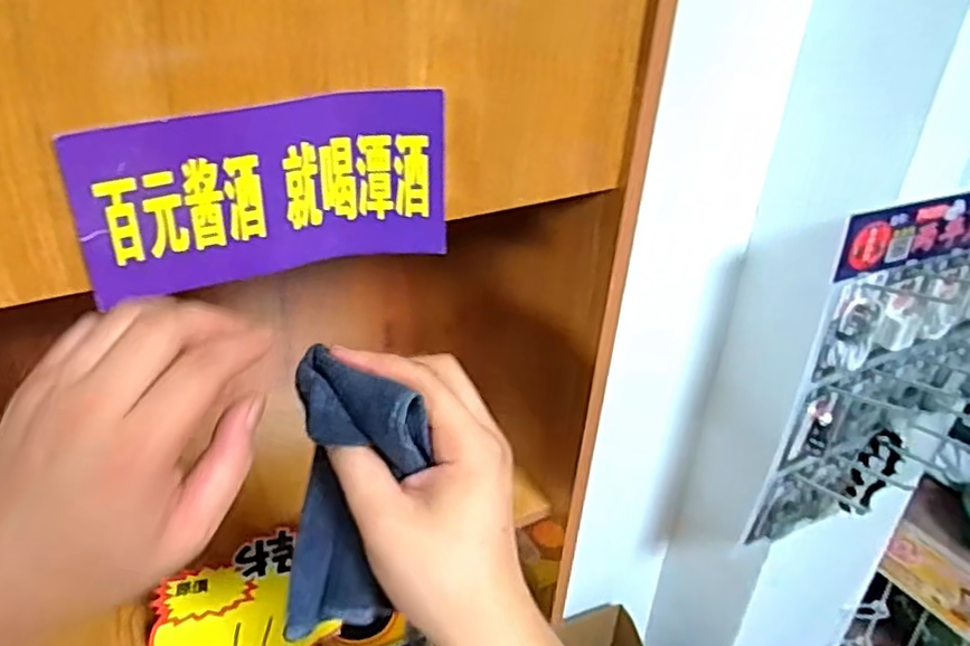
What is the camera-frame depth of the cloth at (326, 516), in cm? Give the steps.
Opposite edges: (317, 344), (306, 638)
Physical size across the line of sight ≈ 14.8 cm
Apparent size = √((317 - 306)² + (638 - 344)²) = 294 px
Focal length ≈ 690 px
Depth = focal length × physical size / apparent size = 690 × 14.8 / 294 = 34.7 cm
